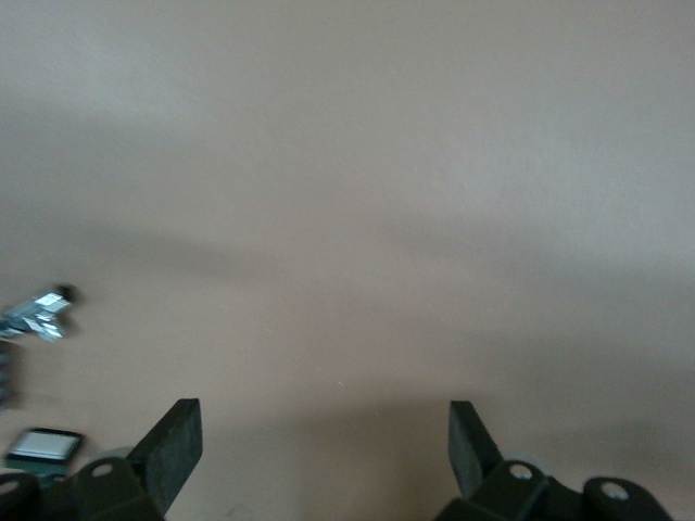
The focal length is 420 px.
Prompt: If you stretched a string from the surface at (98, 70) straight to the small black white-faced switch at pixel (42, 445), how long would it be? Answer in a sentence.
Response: From the surface at (98, 70) to the small black white-faced switch at pixel (42, 445) it is 0.317 metres.

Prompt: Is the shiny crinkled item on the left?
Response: Yes, at the left edge.

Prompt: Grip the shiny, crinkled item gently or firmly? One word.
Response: Gently

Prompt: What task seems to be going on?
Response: Unclear, perhaps picking up small items

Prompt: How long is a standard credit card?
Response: About 8.6 cm

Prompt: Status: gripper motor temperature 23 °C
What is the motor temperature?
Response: The gripper motor temperature is 23 °C.

